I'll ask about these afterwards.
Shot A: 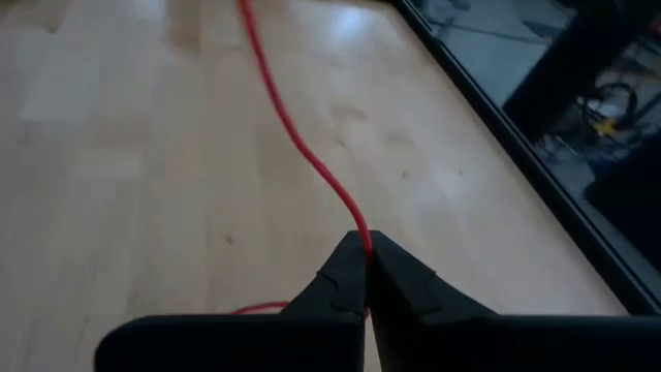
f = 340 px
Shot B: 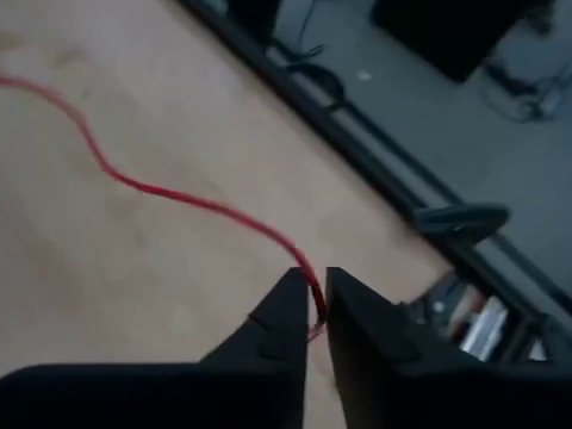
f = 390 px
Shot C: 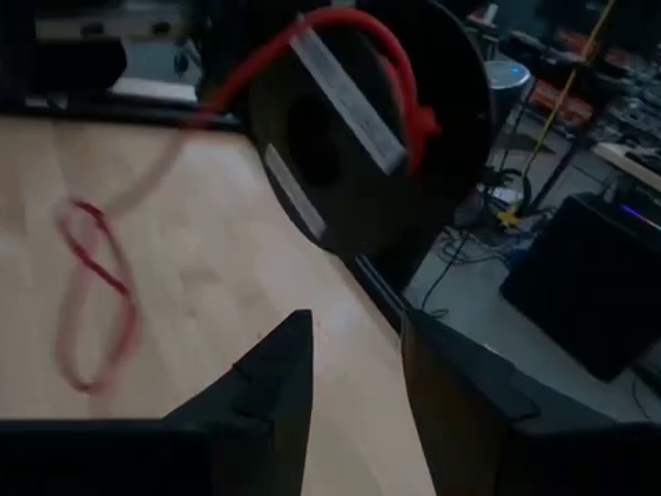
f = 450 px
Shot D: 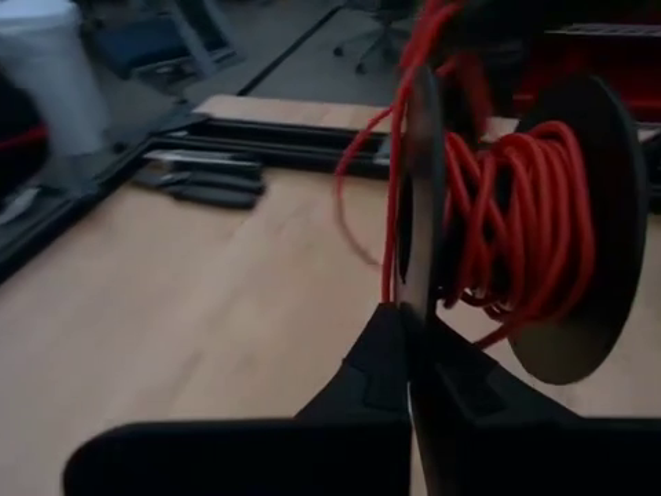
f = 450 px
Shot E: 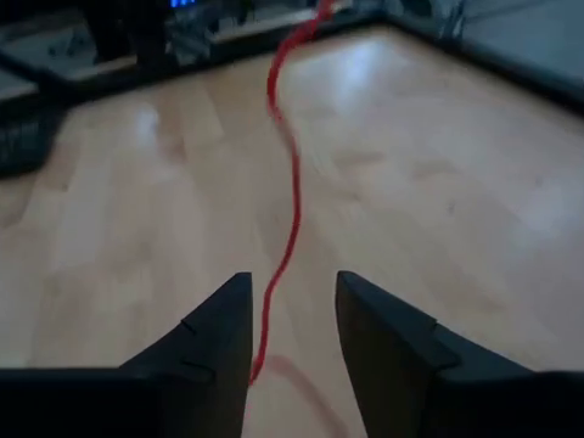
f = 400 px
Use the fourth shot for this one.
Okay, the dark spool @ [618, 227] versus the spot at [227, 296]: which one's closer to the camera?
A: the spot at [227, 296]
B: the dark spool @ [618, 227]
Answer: B
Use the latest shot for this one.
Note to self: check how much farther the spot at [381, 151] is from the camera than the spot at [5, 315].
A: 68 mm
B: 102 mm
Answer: B
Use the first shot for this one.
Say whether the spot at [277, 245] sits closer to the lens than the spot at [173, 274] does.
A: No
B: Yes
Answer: A
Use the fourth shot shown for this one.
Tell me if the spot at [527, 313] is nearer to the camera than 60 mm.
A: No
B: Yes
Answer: A
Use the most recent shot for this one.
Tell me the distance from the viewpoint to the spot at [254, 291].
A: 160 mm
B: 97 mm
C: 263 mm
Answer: C
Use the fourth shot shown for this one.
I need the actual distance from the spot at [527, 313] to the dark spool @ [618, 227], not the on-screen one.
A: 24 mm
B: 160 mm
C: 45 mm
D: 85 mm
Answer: A
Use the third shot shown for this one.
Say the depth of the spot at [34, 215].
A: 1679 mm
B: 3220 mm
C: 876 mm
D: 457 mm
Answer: D
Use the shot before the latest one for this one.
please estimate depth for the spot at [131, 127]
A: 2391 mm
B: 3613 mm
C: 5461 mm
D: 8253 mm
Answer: A
